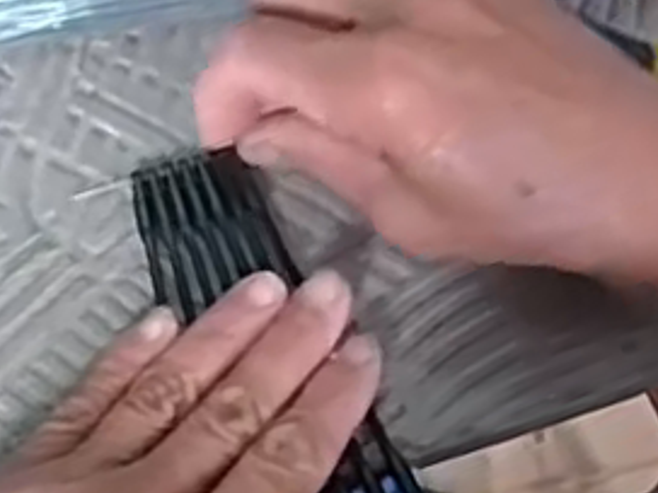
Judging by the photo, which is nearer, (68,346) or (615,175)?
(615,175)

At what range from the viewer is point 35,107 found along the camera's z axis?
385mm

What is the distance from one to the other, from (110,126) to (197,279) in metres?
0.05

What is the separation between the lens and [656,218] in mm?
322

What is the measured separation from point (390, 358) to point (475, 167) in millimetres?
65

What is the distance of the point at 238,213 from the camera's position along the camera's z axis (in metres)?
0.37

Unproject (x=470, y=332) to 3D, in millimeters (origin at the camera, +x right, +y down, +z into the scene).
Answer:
(37, 23, 368)

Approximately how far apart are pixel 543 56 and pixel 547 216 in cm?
3.8

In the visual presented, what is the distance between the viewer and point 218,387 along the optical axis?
337 millimetres

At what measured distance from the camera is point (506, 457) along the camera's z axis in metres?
0.97

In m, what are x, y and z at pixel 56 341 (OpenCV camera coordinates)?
(-0.071, 0.025, 0.357)

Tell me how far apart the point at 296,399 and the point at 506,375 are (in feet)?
0.20

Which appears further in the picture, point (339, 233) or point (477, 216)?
point (339, 233)

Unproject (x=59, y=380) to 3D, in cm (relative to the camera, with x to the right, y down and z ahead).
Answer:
(-7.0, 3.5, 35.2)

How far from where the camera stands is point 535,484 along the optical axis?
38.64 inches

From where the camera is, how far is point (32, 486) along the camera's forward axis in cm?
31.2

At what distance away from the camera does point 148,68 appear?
394 millimetres

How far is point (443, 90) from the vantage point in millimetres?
315

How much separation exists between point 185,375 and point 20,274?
0.06 meters

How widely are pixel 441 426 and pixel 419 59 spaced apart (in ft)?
0.33
